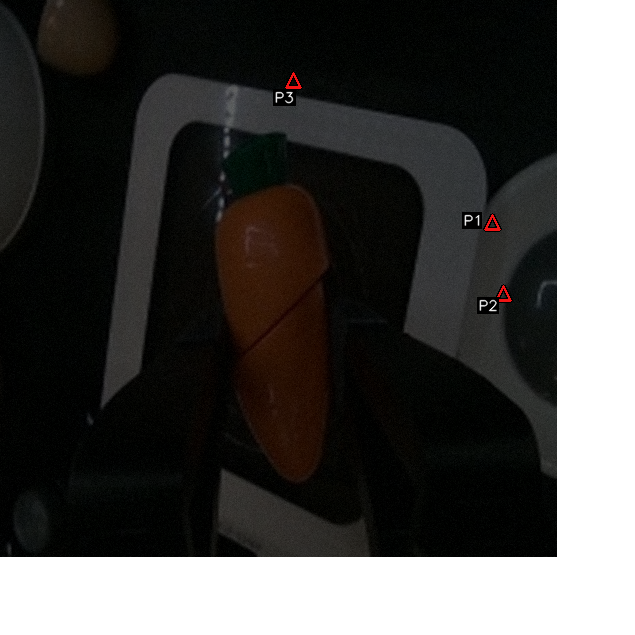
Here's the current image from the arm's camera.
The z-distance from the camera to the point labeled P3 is 20.1 centimetres.
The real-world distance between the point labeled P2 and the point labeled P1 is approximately 2.3 centimetres.
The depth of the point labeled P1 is 17.7 centimetres.
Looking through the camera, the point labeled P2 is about 18.0 centimetres away.
